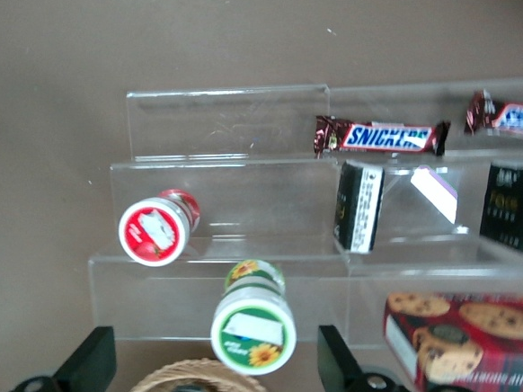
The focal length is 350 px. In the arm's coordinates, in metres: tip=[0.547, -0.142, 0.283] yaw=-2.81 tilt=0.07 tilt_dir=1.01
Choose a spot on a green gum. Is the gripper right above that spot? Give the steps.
Green gum: pixel (254, 328)
Going straight down, the gripper lands at: (245, 212)
Gap right in the image ≈ 0.015 m
Gap up in the image ≈ -0.034 m
Image right, in the arm's axes = (cos(yaw), sin(yaw)) = (cos(-2.81), sin(-2.81)) = (-0.946, -0.326)
Image up, in the arm's axes = (-sin(yaw), cos(yaw)) = (0.326, -0.946)
Move = gap right × image right + gap up × image up = 0.015 × (-0.946, -0.326) + (-0.034) × (0.326, -0.946) = (-0.025, 0.027) m
Goal = tip + move = (0.547, -0.142) + (-0.025, 0.027) = (0.522, -0.115) m
Distance to move = √((-0.025)² + 0.027²) = 0.037 m
Lined up (within 0.02 m)? 0.037 ≥ 0.02, so no
